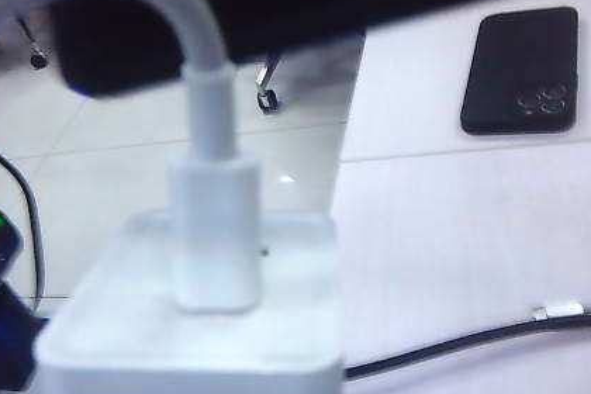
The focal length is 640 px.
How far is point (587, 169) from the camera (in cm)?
45.3
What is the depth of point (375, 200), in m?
0.494
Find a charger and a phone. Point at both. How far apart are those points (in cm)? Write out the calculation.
Charger: at (190, 389), depth: about 6.7 cm
Phone: at (519, 71), depth: about 54.0 cm
Offset in the image plane: about 24.4 cm
Depth offset = 54.0 - 6.7 = 47.3 cm
Straight-line distance = sqrt(offset in the image plane^2 + depth offset^2) = sqrt(24.4^2 + 47.3^2) = 53.2 cm
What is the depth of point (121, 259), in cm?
8.5
